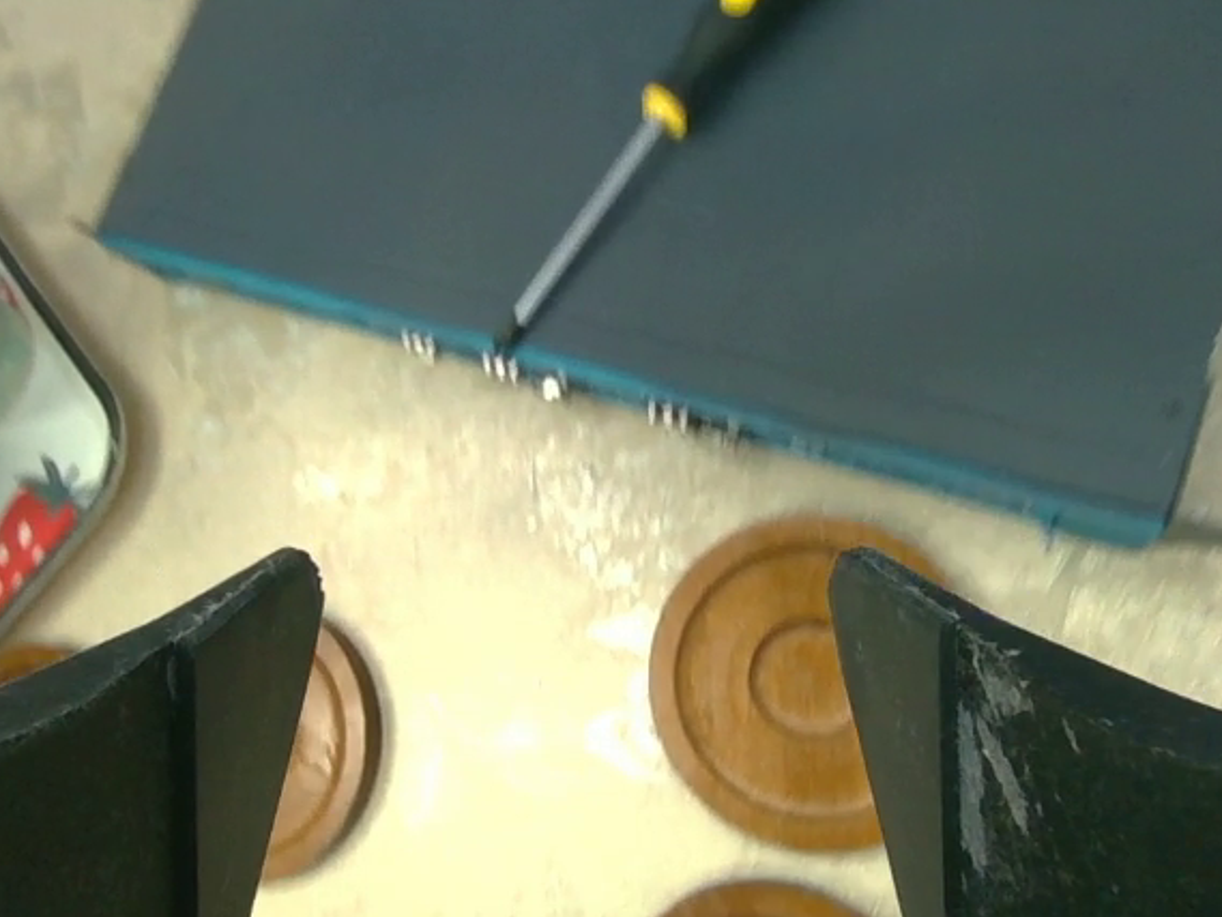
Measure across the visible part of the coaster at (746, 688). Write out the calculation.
True span ≈ 10.6 cm
Edge pixels: (746, 830), (818, 518)
Span in pixels = √((818 - 746)² + (830 - 518)²) = 320 px
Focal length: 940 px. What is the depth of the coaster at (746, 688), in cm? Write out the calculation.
Depth = focal length × true span / span in pixels = 940 × 10.6 / 320 = 31.1 cm
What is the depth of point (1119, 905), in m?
0.071
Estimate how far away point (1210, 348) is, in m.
0.258
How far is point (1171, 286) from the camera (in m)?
0.264
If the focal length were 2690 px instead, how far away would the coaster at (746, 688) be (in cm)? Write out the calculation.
Depth = focal length × true span / span in pixels = 2690 × 10.6 / 320 = 89.1 cm
